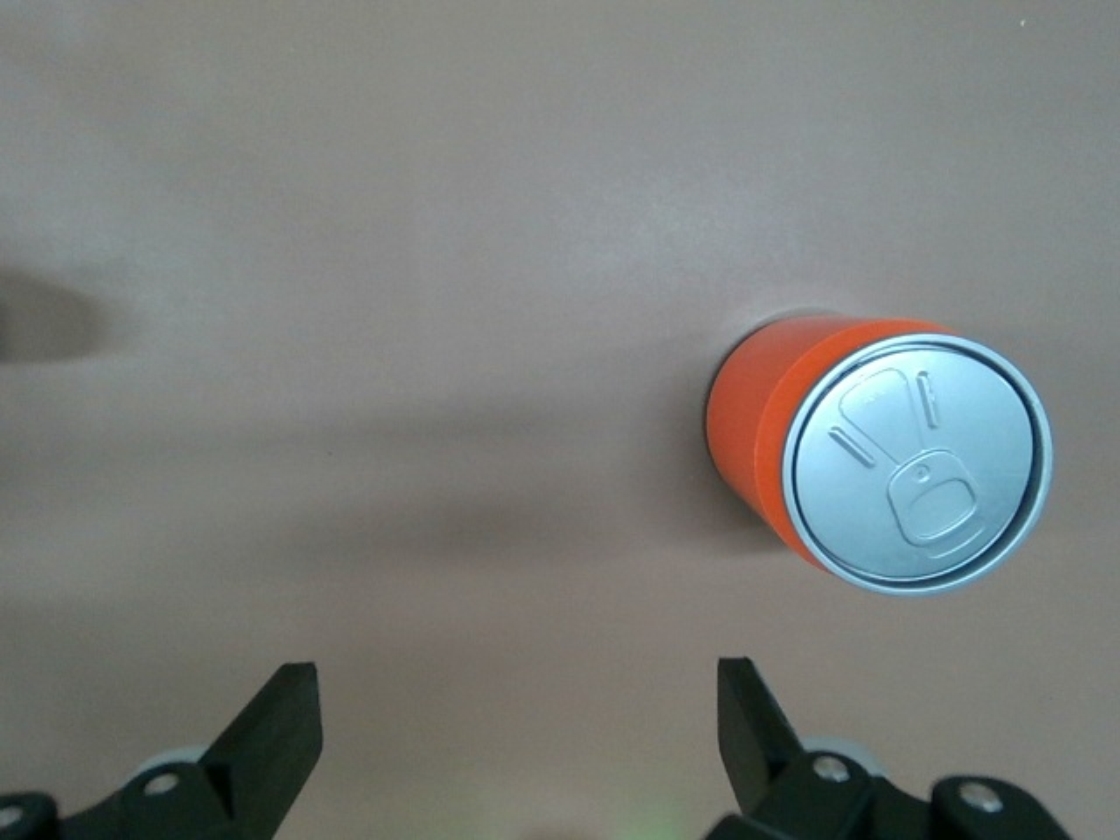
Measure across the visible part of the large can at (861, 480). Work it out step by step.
Physical size ~ 16.3 cm
Opposite edges: (822, 565), (934, 324)
Size in pixels = sqrt((934 - 822)**2 + (565 - 324)**2) = 266 px
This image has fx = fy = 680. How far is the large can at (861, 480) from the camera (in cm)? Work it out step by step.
Distance = focal length * physical size / size in pixels = 680 * 16.3 / 266 = 41.7 cm
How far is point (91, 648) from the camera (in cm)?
66.8
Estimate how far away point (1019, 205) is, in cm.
57.5
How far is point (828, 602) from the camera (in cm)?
64.1
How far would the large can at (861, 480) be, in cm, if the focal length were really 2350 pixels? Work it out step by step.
Distance = focal length * physical size / size in pixels = 2350 * 16.3 / 266 = 144.0 cm
